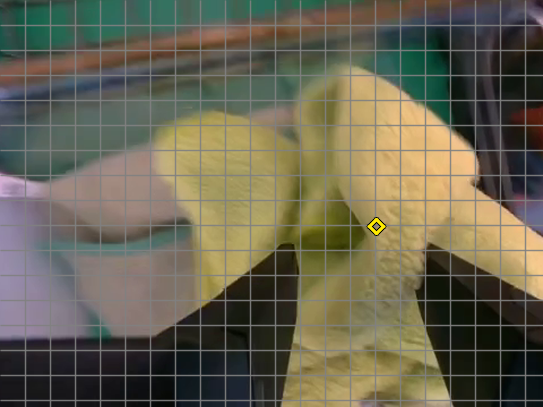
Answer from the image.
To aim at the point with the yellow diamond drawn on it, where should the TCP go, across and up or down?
right by 0.2 inches; up by 0.7 inches
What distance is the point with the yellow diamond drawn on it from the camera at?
3.7 inches
